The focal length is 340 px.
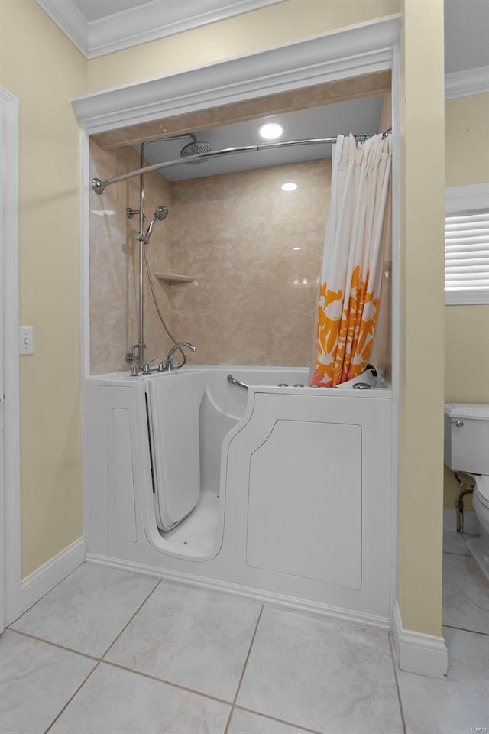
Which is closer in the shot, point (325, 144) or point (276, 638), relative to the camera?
point (276, 638)

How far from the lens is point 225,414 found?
220 centimetres

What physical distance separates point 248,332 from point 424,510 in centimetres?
159

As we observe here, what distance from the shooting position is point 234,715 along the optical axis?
0.94 m

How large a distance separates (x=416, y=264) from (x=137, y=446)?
130 cm

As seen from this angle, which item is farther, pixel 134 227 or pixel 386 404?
pixel 134 227

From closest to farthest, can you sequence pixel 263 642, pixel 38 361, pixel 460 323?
pixel 263 642 → pixel 38 361 → pixel 460 323

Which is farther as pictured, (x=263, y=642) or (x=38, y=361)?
(x=38, y=361)

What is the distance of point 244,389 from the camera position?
223 centimetres

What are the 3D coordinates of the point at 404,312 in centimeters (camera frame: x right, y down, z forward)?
(51, -17, 109)

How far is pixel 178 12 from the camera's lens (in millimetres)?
1458

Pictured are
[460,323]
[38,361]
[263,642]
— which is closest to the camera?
[263,642]

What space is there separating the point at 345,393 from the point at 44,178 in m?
1.50

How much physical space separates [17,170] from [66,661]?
1.71m

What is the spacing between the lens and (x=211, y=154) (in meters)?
1.56

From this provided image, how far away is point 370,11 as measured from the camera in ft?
4.19

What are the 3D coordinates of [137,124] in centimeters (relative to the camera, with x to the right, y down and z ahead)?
(-49, -111, 156)

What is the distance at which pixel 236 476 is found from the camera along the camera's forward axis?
1.39 meters

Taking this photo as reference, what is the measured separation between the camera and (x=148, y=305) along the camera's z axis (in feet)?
7.51

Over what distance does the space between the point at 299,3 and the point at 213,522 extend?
7.64 ft

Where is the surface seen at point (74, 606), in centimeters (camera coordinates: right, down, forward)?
(-67, 94, 135)

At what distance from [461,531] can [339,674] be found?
1.22 m

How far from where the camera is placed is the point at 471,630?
48.5 inches
